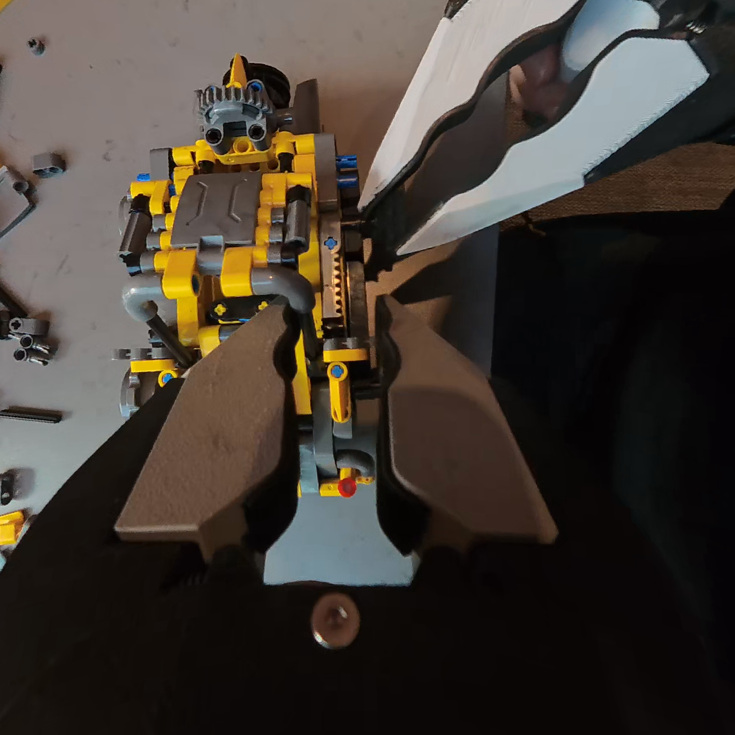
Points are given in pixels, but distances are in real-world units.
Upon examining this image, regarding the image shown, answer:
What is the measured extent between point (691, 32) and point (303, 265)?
5.26 inches

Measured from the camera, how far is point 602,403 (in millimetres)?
287

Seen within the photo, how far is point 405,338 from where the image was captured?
0.354 ft

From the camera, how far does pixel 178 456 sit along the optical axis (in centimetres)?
7.5

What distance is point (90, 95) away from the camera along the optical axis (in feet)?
0.66

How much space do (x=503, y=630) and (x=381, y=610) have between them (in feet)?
0.05

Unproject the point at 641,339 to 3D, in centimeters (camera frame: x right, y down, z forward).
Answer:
(17.5, -2.1, 27.5)

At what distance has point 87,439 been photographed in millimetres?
205

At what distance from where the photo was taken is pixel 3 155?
201mm

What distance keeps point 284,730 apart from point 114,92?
0.909 feet

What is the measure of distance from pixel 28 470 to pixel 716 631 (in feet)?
1.13

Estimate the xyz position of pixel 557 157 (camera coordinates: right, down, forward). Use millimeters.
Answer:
(59, -67, 128)

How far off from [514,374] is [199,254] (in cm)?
25.5

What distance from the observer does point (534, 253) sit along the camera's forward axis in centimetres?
33.2

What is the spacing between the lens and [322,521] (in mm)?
207

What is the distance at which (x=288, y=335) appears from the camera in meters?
0.11

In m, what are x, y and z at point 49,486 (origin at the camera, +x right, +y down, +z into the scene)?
(-0.165, 0.060, 0.205)
